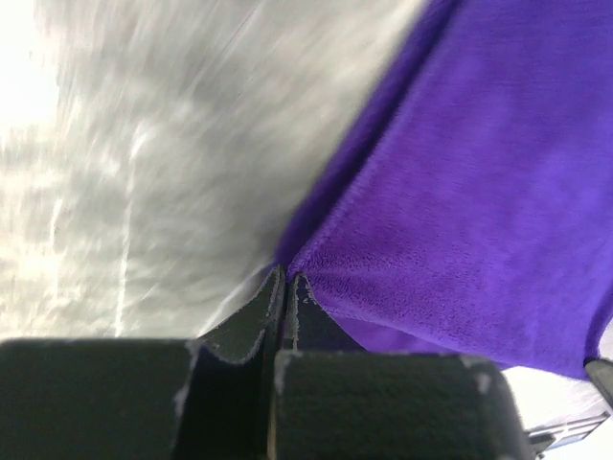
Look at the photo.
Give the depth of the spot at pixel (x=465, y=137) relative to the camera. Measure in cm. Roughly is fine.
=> About 16 cm from the camera.
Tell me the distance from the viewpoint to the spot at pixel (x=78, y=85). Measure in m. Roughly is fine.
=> About 0.11 m.
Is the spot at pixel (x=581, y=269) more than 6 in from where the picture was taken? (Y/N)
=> Y.
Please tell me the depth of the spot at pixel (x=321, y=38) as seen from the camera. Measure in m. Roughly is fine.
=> Somewhere near 0.12 m.
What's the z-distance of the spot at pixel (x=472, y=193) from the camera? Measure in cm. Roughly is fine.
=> It's about 18 cm away.
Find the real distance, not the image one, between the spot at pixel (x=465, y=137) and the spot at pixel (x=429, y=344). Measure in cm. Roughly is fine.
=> Roughly 12 cm.
